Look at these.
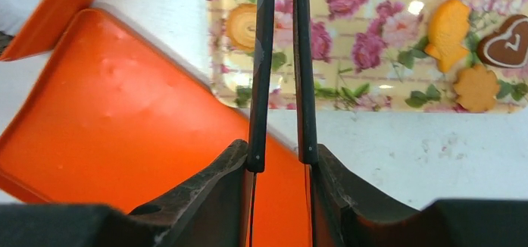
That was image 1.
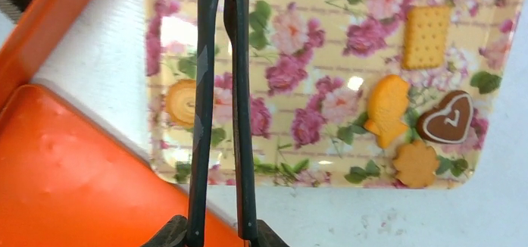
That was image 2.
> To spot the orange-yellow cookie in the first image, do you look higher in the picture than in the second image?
yes
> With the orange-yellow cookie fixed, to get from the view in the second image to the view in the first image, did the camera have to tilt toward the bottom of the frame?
yes
